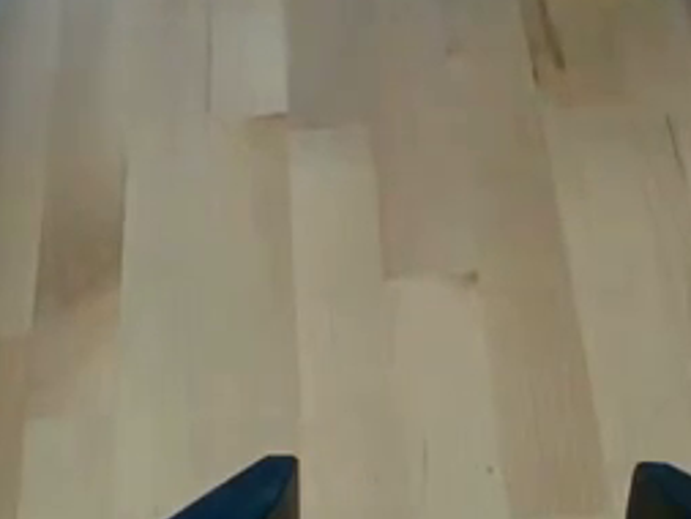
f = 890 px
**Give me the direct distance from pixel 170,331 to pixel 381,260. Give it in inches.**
approx. 4.5 in

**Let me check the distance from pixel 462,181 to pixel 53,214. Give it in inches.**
approx. 9.0 in

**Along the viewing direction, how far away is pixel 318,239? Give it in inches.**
approx. 18.8 in

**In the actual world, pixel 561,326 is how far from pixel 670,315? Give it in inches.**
approx. 2.1 in

